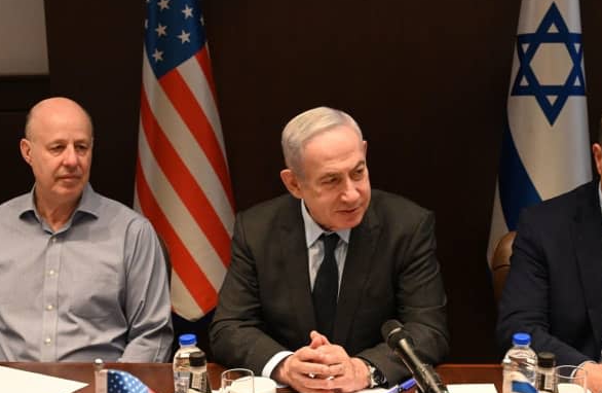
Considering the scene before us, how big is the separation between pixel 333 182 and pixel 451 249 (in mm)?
1768

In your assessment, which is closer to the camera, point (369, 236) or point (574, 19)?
point (369, 236)

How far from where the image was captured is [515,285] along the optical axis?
2561 mm

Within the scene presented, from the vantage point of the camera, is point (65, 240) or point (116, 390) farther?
point (65, 240)

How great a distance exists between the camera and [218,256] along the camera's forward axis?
3.74 m

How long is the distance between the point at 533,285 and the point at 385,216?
20.4 inches

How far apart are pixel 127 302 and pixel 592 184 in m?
1.66

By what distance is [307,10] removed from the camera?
3.92 m

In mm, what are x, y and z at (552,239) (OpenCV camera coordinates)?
(806, 137, 2581)

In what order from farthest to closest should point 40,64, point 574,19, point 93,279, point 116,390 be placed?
point 40,64
point 574,19
point 93,279
point 116,390

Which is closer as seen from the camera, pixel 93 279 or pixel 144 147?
pixel 93 279

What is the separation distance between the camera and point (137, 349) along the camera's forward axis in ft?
9.23

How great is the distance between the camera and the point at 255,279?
2595mm

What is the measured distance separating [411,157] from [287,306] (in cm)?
166

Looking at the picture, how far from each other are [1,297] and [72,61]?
156 centimetres

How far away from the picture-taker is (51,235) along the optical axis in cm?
296

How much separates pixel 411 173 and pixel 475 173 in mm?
313

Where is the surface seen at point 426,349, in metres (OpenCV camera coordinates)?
(0.37, 0.44, 2.35)

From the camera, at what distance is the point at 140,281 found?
9.59 ft

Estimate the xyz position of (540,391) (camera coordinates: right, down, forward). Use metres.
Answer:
(0.53, 0.43, 1.77)

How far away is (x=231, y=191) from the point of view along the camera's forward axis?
153 inches

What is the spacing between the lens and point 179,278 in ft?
12.2

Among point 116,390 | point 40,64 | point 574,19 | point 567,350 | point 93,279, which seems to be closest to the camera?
point 116,390
